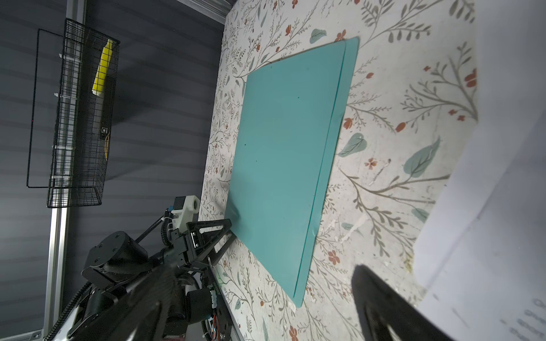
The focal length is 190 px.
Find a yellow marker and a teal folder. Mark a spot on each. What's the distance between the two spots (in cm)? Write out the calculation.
Yellow marker: at (107, 50), depth ≈ 41.7 cm
Teal folder: at (294, 102), depth ≈ 28.6 cm
Difference in the image plane ≈ 41.4 cm
Depth difference = 41.7 - 28.6 = 13.1 cm
Distance = sqrt(difference in the image plane^2 + depth difference^2) = sqrt(41.4^2 + 13.1^2) = 43.4 cm
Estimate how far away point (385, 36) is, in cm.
18.0
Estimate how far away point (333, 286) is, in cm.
20.4
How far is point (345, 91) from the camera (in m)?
0.211
